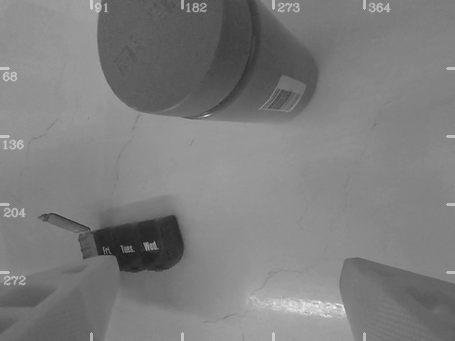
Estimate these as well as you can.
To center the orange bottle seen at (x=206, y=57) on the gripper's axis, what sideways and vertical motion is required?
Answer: left: 0.7cm / up: 6.6cm
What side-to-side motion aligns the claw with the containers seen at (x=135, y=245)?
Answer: left: 7.6cm
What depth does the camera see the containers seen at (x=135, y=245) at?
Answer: ~22.7cm
